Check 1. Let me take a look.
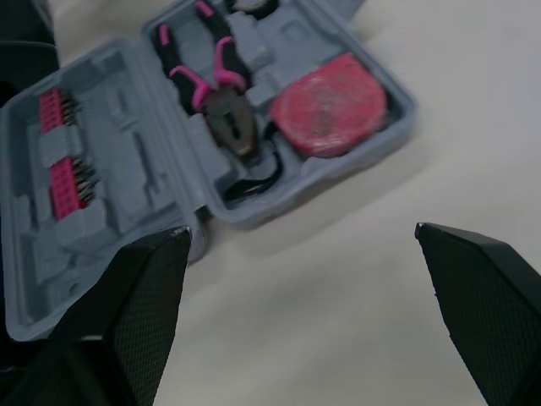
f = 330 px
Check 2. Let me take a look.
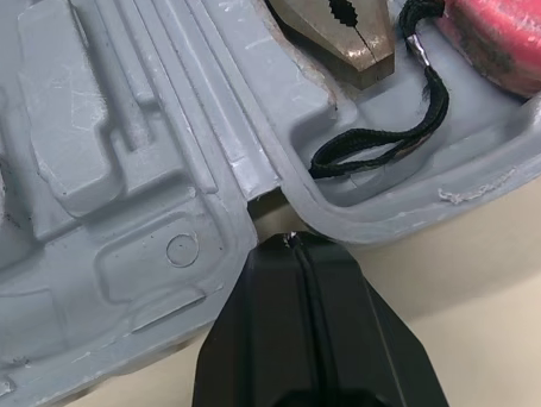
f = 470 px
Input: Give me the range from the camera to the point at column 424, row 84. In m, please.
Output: 0.117
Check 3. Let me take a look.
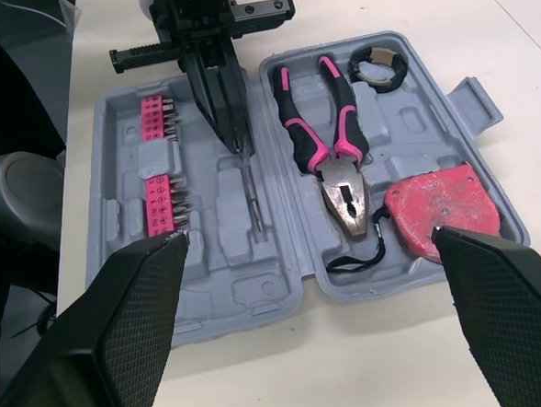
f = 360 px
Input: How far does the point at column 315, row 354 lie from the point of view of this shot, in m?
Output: 0.204
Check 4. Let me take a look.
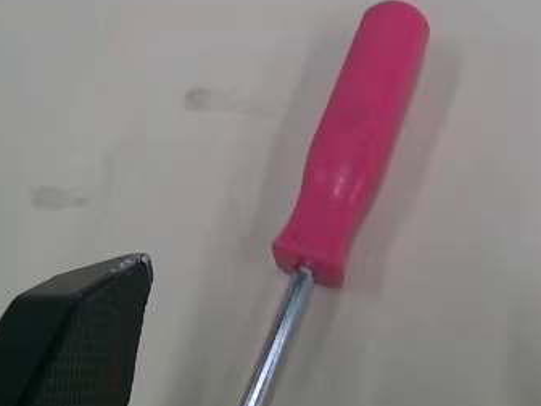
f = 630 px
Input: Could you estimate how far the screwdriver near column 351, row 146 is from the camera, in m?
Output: 0.170
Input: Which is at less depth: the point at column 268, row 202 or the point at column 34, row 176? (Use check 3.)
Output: point at column 268, row 202
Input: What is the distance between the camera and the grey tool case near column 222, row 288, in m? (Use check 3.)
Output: 0.215
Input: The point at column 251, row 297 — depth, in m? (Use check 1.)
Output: 0.180
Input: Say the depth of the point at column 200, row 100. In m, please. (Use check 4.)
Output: 0.210
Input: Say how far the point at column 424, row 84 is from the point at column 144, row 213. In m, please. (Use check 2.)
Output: 0.076
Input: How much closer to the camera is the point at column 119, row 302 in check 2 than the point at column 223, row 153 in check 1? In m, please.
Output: 0.082
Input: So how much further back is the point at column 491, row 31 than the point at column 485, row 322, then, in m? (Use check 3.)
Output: 0.248
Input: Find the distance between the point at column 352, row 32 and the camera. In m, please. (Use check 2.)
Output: 0.105
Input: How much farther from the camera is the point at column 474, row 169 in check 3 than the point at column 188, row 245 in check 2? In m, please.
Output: 0.112
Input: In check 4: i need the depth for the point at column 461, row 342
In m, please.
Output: 0.151
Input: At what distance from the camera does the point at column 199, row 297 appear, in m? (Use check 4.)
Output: 0.172
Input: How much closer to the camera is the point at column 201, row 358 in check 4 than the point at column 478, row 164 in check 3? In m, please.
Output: 0.064
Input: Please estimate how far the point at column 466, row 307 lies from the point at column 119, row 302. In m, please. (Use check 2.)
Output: 0.082
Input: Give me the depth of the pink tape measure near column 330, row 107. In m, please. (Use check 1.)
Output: 0.179
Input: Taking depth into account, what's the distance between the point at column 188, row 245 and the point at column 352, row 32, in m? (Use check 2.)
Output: 0.062
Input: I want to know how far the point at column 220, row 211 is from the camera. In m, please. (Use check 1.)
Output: 0.174
